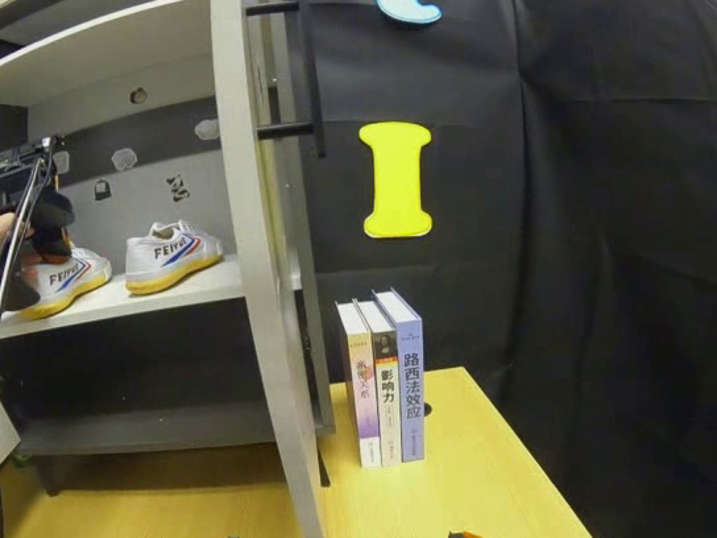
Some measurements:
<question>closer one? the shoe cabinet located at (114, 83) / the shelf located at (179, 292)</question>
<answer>For the shoe cabinet located at (114, 83) versus the shelf located at (179, 292), closer to the camera is the shelf.</answer>
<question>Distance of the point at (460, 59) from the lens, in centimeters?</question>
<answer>The camera sees the point at (460, 59) at a depth of 93.6 cm.</answer>
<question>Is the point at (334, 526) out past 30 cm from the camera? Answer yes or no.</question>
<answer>Yes.</answer>
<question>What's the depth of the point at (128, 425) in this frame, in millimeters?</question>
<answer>From the lens, the point at (128, 425) is about 498 mm away.</answer>
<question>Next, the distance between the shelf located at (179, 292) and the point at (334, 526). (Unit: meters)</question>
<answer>The point at (334, 526) lies at a distance from the shelf located at (179, 292) of about 0.381 m.</answer>
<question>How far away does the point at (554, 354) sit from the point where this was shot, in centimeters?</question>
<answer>The camera sees the point at (554, 354) at a depth of 95.5 cm.</answer>
